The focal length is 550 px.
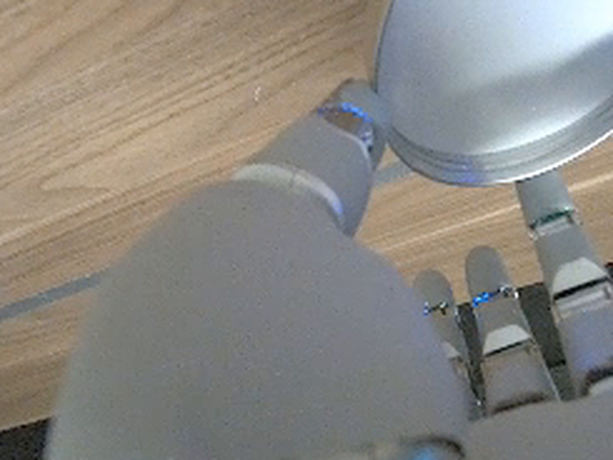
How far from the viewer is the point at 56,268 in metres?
0.456

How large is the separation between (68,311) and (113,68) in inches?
11.59

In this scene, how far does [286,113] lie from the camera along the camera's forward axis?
0.323 meters

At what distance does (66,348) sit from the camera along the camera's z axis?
0.601 m

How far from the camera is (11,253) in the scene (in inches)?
16.98

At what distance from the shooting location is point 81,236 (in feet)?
1.372

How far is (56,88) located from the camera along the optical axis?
29.9 cm

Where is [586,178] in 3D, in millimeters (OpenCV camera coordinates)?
(219, -36, 408)

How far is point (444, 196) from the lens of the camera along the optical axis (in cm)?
41.2

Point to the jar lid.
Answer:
(539,1)

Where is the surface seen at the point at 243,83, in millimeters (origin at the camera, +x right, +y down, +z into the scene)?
(-30, -70, 303)

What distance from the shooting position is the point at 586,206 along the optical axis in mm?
445
